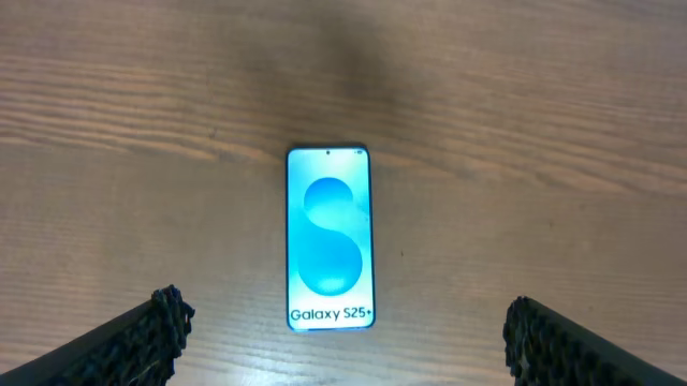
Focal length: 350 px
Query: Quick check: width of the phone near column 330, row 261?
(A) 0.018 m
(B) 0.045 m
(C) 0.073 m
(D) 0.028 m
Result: C
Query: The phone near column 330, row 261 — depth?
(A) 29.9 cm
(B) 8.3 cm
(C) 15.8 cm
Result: A
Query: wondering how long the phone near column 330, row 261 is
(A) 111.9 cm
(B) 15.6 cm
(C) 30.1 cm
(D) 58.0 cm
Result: B
